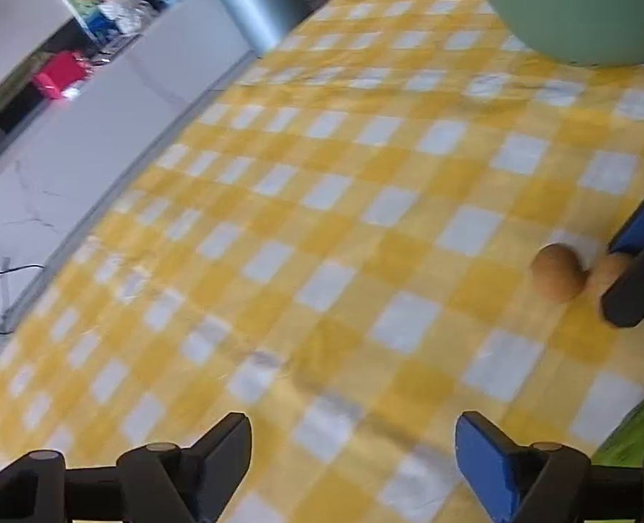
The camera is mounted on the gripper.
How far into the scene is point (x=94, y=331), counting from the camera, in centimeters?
39.1 cm
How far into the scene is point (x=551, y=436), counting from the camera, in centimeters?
19.0 cm
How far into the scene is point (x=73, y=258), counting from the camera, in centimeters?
50.7 cm
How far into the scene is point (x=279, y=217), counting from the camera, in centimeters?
36.6 cm
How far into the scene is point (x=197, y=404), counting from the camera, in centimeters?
29.1 cm
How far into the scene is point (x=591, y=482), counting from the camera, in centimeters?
8.2 cm
